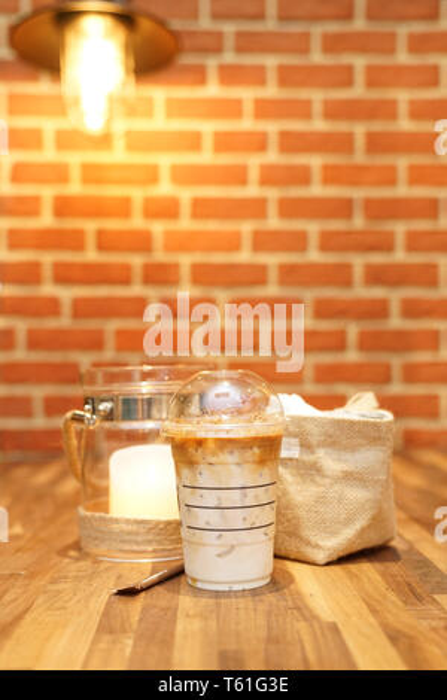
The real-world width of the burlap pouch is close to 10.1 centimetres.
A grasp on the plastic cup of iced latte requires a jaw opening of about 8.0 centimetres.
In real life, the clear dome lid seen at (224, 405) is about 9.4 centimetres long.
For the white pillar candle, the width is 6.7 centimetres.
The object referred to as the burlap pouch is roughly 15.2 centimetres long.
